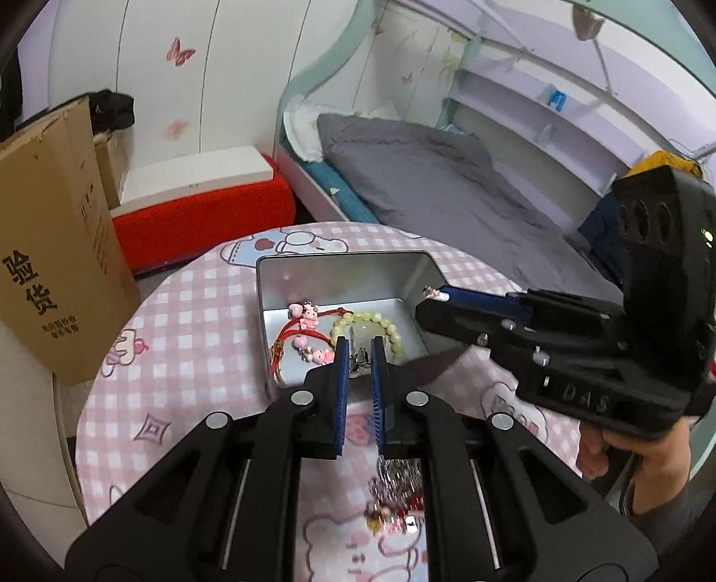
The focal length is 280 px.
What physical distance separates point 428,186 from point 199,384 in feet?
3.208

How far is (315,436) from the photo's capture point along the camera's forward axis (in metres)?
0.068

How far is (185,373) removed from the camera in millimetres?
170

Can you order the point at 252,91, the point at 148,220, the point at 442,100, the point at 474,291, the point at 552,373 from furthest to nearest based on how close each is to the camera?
1. the point at 442,100
2. the point at 252,91
3. the point at 148,220
4. the point at 474,291
5. the point at 552,373

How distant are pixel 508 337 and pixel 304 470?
15.2 cm

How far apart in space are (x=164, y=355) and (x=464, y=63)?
2079mm

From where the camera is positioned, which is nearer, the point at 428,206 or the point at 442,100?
the point at 428,206

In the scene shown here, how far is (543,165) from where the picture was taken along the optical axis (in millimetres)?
1248

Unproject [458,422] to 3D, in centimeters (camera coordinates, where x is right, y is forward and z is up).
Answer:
(2.7, 6.5, -4.0)

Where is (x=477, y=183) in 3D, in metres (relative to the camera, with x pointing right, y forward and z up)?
(0.538, 1.140, 0.422)

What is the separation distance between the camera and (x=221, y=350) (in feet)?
0.632

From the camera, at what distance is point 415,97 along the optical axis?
1.435 metres

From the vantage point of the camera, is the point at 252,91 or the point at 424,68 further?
the point at 424,68

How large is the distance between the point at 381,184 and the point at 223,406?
0.856 m

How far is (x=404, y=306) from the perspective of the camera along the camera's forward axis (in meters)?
0.271

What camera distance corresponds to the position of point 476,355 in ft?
0.829

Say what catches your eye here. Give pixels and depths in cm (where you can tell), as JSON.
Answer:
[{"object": "round pink-check table", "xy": [193, 314], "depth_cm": 20.5}, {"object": "pale green bead bracelet", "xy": [389, 331]}, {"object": "red cord bracelet", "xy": [309, 334]}]

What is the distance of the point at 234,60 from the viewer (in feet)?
2.615
